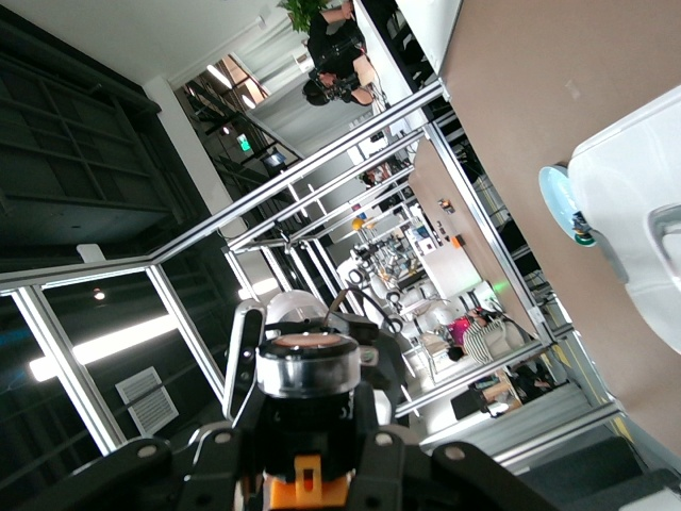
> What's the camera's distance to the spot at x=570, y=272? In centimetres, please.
106.0 centimetres.
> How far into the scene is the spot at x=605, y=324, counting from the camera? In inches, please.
40.0 inches.
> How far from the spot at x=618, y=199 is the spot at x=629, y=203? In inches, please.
0.5 inches.
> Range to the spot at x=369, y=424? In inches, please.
5.0 inches.
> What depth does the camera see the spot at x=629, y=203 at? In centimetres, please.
35.5 centimetres.
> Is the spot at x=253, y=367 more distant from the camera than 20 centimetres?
Yes.
